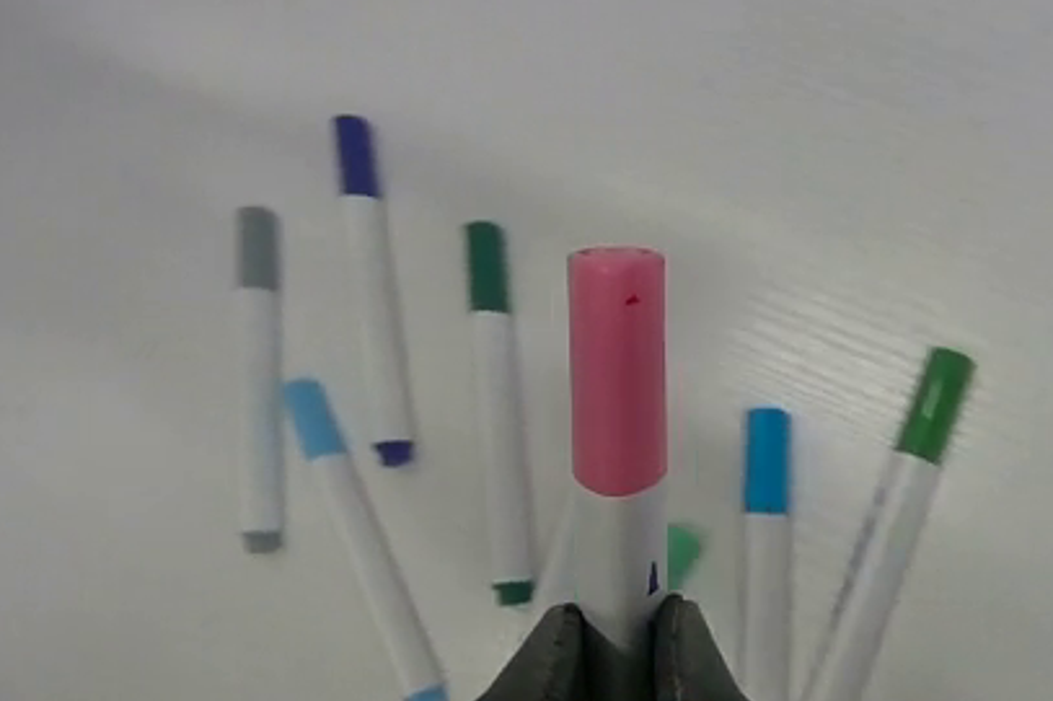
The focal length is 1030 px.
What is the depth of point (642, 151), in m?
0.317
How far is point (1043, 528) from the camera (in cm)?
27.0
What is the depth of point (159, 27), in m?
0.389
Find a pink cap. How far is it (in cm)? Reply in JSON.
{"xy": [619, 409], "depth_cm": 12.3}
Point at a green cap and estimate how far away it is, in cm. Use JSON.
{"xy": [948, 371], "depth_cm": 27.8}
